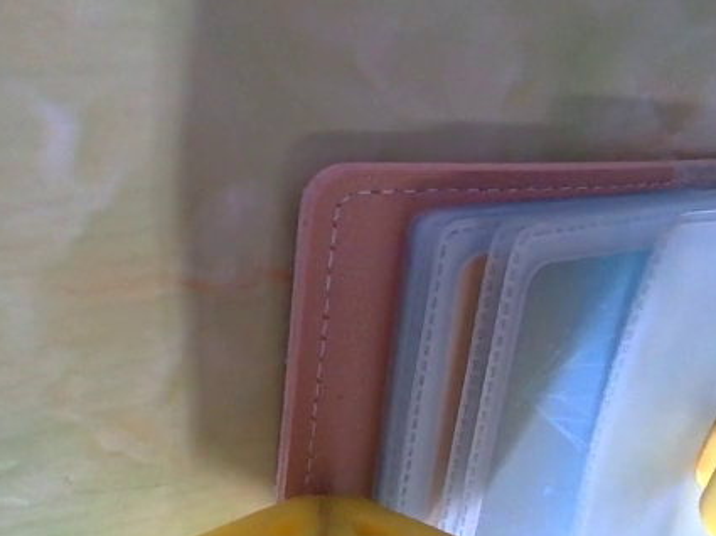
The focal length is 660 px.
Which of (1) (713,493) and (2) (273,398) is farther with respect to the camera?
(1) (713,493)

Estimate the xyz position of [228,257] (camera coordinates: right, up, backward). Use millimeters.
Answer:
(-15, 1, -75)

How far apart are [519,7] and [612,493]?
7.9 cm

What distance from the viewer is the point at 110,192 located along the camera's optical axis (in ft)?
0.217

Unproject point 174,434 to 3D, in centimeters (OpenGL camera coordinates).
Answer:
(-2.3, -2.0, -7.9)

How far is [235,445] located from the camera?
3.31 inches

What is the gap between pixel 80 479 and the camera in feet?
0.247

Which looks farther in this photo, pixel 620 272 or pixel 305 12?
pixel 620 272

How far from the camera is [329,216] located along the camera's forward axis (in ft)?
0.251

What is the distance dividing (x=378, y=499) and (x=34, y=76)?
0.067 m

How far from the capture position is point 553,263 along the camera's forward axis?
89 mm

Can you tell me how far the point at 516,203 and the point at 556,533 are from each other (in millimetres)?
56

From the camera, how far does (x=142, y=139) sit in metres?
0.066

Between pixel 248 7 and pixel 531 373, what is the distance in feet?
0.199

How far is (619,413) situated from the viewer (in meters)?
0.106

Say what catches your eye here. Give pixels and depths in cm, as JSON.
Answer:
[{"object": "teal card", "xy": [570, 368], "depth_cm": 9.7}]

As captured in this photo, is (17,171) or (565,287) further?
(565,287)

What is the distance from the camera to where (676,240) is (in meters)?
0.100
